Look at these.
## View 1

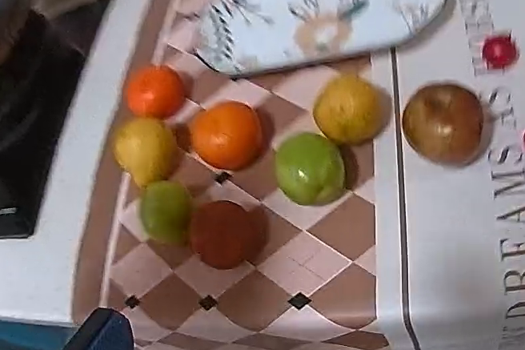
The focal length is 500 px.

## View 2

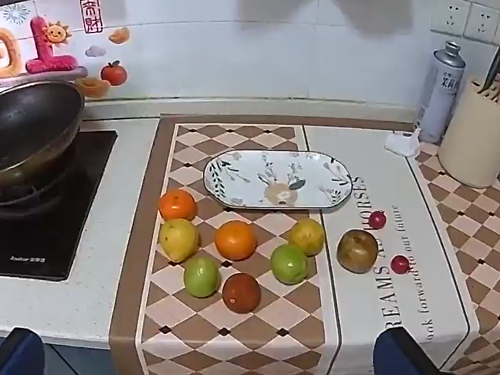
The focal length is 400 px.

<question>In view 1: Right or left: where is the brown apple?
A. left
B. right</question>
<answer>B</answer>
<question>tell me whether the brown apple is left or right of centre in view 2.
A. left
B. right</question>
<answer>B</answer>
